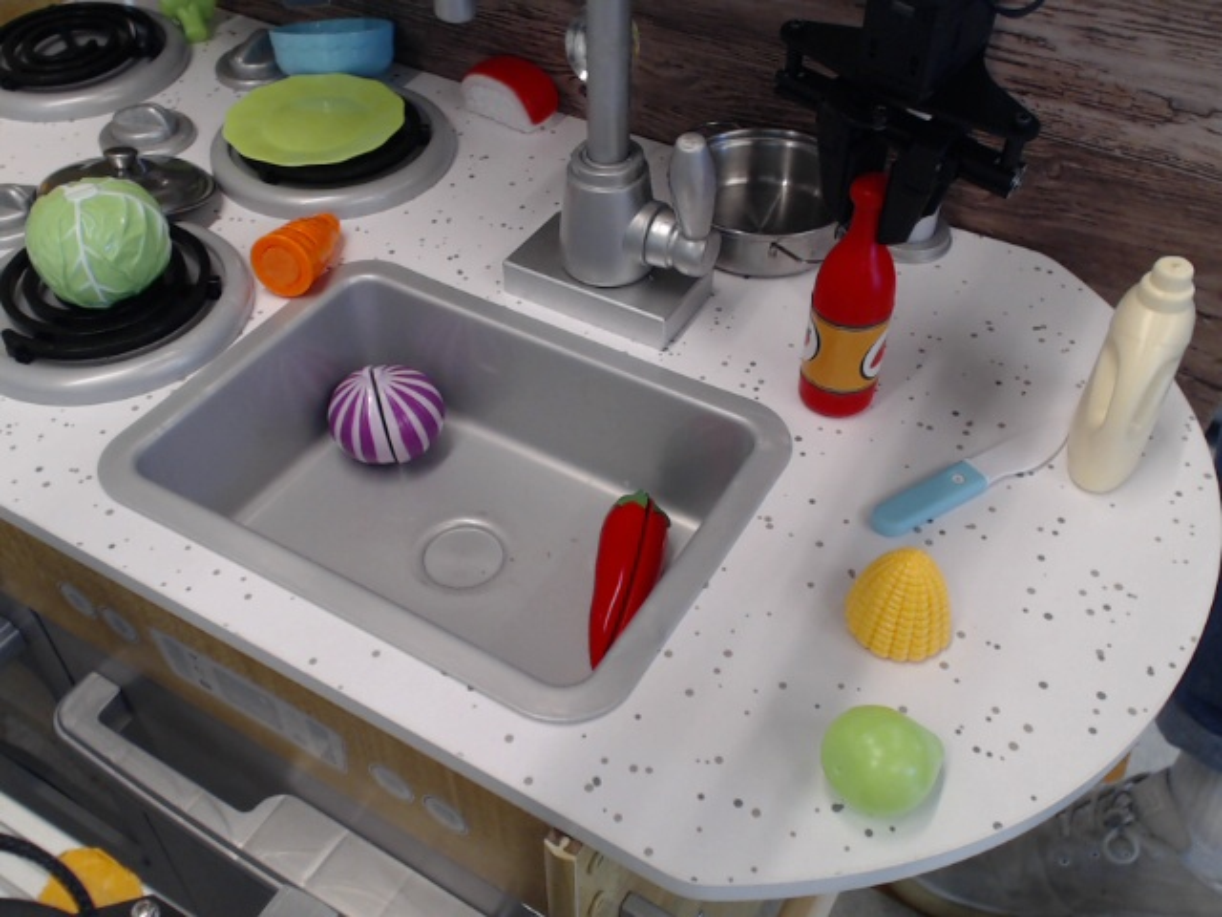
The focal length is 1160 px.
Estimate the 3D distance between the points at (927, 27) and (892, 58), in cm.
1.9
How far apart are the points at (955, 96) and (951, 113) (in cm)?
0.9
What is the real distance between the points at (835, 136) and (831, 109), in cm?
1.1
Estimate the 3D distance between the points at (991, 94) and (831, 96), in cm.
5.7
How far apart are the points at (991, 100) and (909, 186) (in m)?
0.040
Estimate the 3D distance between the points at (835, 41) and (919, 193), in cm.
6.3
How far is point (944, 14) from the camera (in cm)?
37.2
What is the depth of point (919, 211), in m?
0.431
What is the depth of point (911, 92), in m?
0.399
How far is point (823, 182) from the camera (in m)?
0.453
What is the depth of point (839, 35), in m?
0.425
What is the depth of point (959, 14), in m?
0.382
